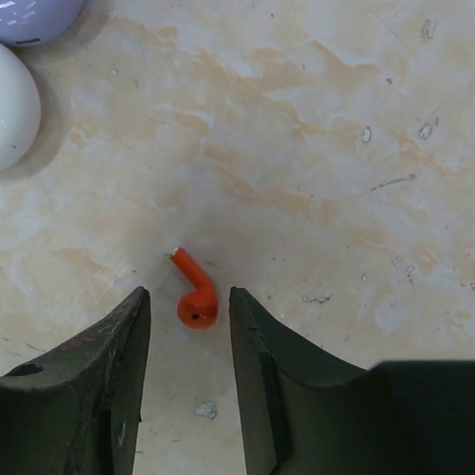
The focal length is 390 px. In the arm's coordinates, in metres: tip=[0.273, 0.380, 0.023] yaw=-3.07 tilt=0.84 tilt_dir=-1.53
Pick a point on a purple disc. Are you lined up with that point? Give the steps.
Purple disc: pixel (14, 22)
Where the gripper would land if it went straight down: (192, 293)
Error right in the image ~ -0.060 m
Error up in the image ~ 0.094 m
Image right, in the arm's axes = (cos(yaw), sin(yaw)) = (cos(-3.07), sin(-3.07)) = (-0.997, -0.072)
Image up, in the arm's axes = (-sin(yaw), cos(yaw)) = (0.072, -0.997)
Move = error right * image right + error up * image up = -0.060 * (-0.997, -0.072) + 0.094 * (0.072, -0.997) = (0.067, -0.089) m
Goal = tip + move = (0.273, 0.380) + (0.067, -0.089) = (0.340, 0.291) m
Length of the move = sqrt(0.067**2 + (-0.089)**2) = 0.111 m
Lined up (within 0.02 m)? 0.111 >= 0.02, so no
